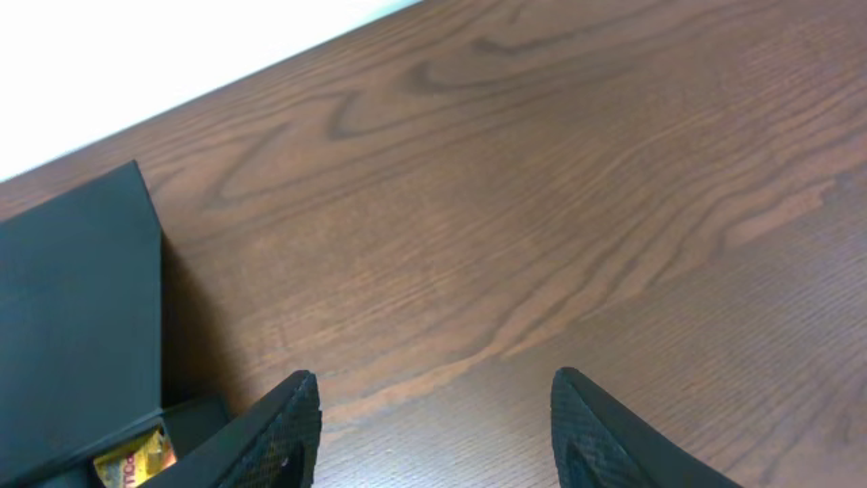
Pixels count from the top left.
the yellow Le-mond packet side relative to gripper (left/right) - left
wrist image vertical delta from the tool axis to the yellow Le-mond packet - down 23 cm
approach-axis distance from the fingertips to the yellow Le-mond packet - 17 cm
